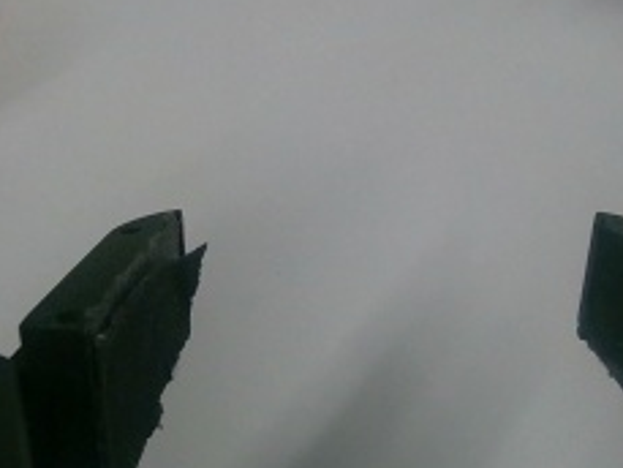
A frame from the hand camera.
**Question:** Who's closer to the camera, pixel column 238, row 9 or pixel column 58, row 104?
**Answer:** pixel column 58, row 104

**Question:** In terms of distance to the camera, which is greater: pixel column 365, row 170 or pixel column 129, row 417?
**Answer:** pixel column 365, row 170

**Question:** Pixel column 50, row 363 is how far from the camera (m)? Just the number.
**Answer:** 0.069

**Question:** Need depth of pixel column 352, row 31 from the camera. Measure in m. Just the number.
**Answer:** 0.251

